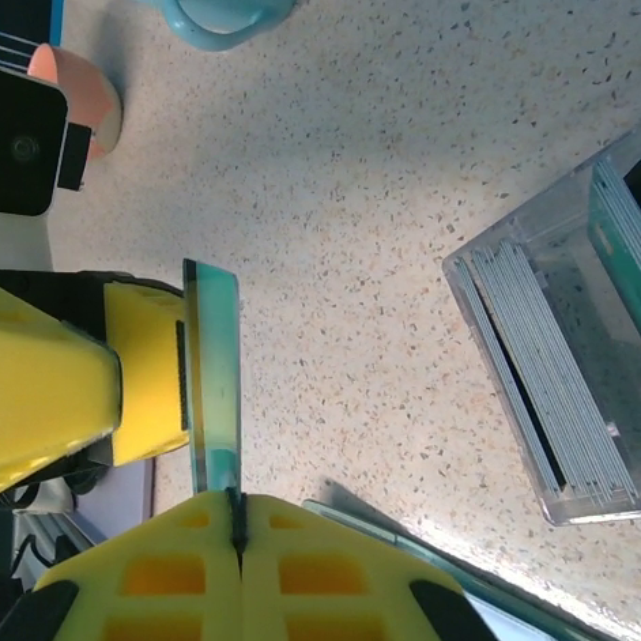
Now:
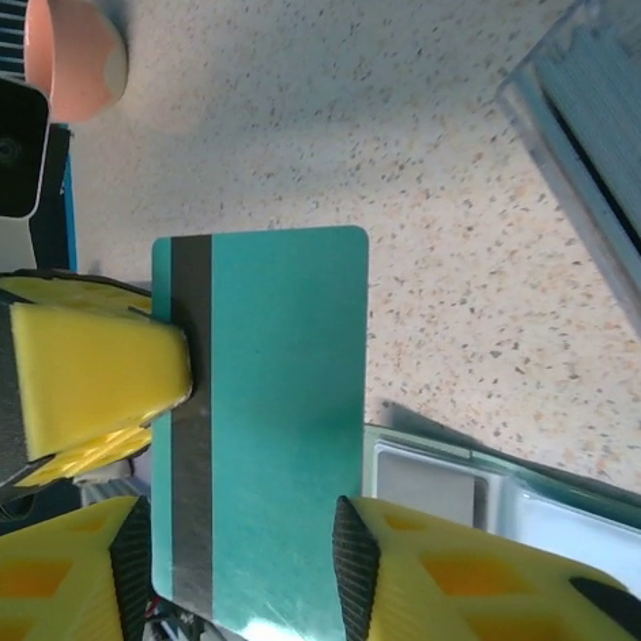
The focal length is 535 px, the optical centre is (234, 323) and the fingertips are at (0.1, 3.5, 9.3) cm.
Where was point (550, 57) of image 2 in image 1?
[482, 255]
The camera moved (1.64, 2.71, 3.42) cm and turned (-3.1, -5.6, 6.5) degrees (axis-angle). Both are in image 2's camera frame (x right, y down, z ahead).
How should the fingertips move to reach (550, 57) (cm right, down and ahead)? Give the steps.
In image 1: (482, 255)
Lens distortion: small
Without the rotation = (482, 255) rotated by (3.1, 5.6, -6.5) degrees = (540, 188)
Parallax in y = 188 − 57 = 131 px
Pixels from centre = 188 − 323 = -135 px
Depth = (focal length × move down − pixels from centre × move ahead) ÷ parallax = (535 × 2.71 − (-135) × 3.42) ÷ 131 = (1449.85 − (-461.7)) ÷ 131 = 1911.55 ÷ 131 = 14.6 cm
Right of the camera ≈ 8.7 cm
Down from the camera ≈ -7.4 cm
From the fingertips = (right, down, depth) − fingertips = (8.7, -7.4, 14.6) − (0.1, 3.5, 9.3) = (8.6, -10.9, 5.3) cm
Between the fingers? no
